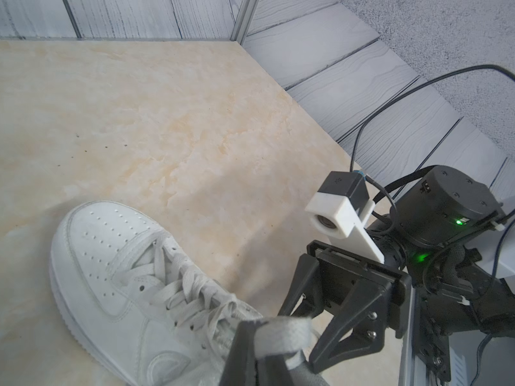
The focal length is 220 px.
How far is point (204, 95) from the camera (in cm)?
43.0
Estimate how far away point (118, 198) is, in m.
0.252
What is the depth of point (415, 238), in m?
0.210
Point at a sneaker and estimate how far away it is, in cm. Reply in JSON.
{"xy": [154, 318], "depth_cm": 15.5}
